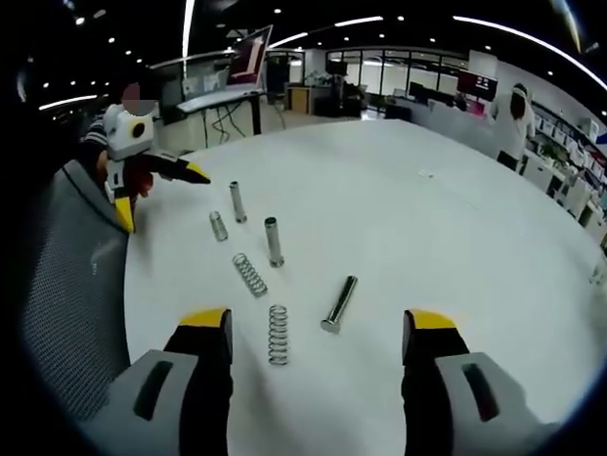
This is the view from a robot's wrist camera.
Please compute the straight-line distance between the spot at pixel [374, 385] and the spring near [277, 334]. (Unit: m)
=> 0.094 metres.
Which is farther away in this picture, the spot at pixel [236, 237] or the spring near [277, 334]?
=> The spot at pixel [236, 237].
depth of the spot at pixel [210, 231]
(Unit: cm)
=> 27.1 centimetres.
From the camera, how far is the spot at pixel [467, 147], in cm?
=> 71.5 centimetres.
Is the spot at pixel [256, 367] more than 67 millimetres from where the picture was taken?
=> Yes.
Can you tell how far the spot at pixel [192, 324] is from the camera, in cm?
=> 7.7 centimetres.
